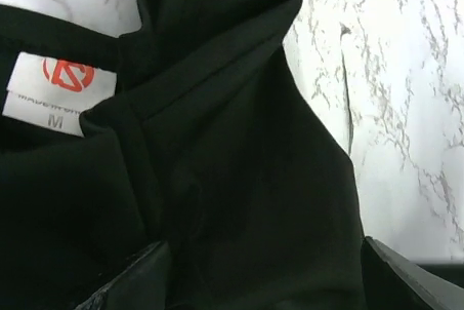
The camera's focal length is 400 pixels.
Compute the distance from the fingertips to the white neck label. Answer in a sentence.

The Euclidean distance from the gripper fingertips to the white neck label is 9.1 centimeters.

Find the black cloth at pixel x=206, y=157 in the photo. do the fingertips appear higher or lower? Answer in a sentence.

In the photo, the fingertips appear lower than the black cloth at pixel x=206, y=157.

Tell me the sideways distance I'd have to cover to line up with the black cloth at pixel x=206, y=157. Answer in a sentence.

Relative to the jaws, the side-to-side position of the black cloth at pixel x=206, y=157 is 2.3 centimeters left.

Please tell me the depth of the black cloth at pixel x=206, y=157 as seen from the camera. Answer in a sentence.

The distance between the camera and the black cloth at pixel x=206, y=157 comes out to 15.8 centimeters.

